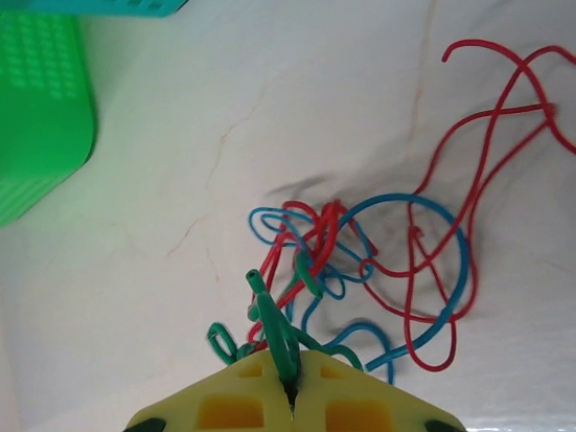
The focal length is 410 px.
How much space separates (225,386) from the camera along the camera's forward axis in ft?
0.24

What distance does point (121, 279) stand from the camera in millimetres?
284

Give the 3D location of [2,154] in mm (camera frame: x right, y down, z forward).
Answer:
(-166, -36, 237)

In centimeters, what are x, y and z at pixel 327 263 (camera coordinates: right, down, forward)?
(1.8, 2.1, 18.4)

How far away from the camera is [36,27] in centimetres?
26.3

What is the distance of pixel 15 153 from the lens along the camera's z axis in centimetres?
24.5

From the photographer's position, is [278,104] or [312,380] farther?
[278,104]

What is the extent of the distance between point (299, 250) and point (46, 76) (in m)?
0.20

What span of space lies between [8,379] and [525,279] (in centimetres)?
48.6

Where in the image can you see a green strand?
(270, 323)

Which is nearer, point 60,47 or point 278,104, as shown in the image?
point 278,104

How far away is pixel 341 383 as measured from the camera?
7.4 cm

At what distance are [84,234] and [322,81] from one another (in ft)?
0.74

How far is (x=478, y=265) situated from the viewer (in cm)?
14.7

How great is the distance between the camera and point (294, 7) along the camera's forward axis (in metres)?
0.19

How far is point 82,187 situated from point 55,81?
8.0 centimetres

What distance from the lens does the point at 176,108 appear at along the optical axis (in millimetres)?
243

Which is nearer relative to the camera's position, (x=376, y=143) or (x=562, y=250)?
(x=562, y=250)
